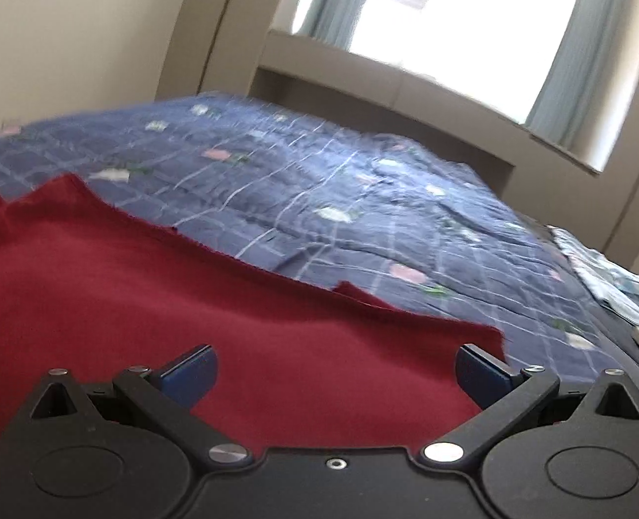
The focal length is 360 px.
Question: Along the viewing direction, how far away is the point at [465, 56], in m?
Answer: Approximately 1.83 metres.

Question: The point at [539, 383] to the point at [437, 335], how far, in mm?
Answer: Approximately 175 millimetres.

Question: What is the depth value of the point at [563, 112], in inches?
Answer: Approximately 68 inches.

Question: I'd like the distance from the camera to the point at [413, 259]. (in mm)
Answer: Approximately 409 millimetres.

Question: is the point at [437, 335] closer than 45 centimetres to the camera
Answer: Yes.

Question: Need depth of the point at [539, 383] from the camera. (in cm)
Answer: Approximately 8 centimetres.

